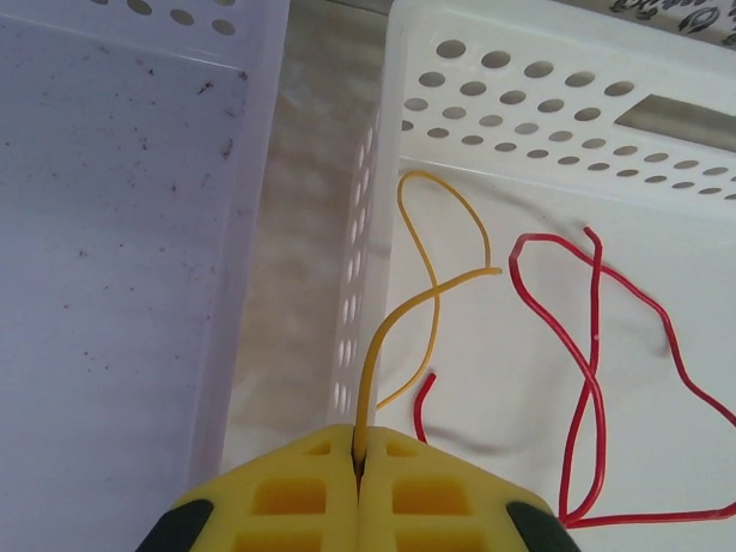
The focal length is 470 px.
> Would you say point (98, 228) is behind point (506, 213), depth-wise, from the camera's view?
No.
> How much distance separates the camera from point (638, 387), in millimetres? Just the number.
215
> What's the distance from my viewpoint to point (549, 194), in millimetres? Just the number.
215
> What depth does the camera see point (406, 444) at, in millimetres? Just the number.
82
